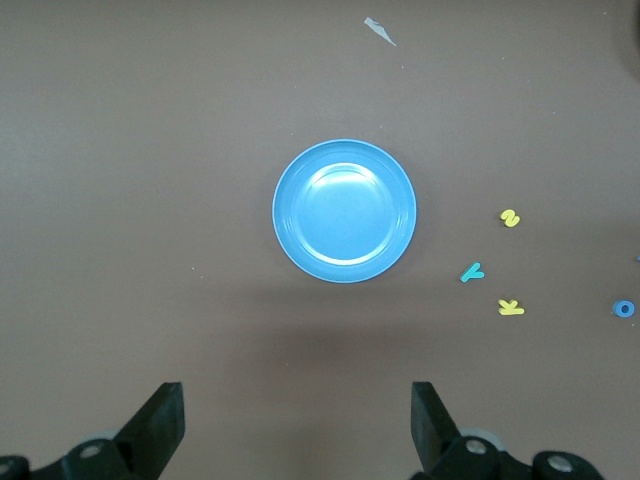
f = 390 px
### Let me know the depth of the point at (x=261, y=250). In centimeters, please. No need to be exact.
57 centimetres

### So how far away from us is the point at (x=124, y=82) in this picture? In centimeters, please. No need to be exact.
56 centimetres

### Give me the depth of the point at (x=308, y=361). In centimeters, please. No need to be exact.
59 centimetres

